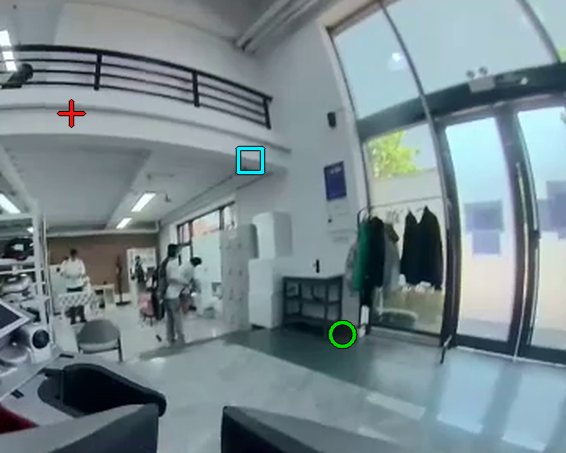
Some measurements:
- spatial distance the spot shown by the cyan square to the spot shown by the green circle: 2.3 meters
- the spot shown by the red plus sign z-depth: 1.5 meters
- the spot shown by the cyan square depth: 3.0 meters
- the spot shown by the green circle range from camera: 2.5 meters
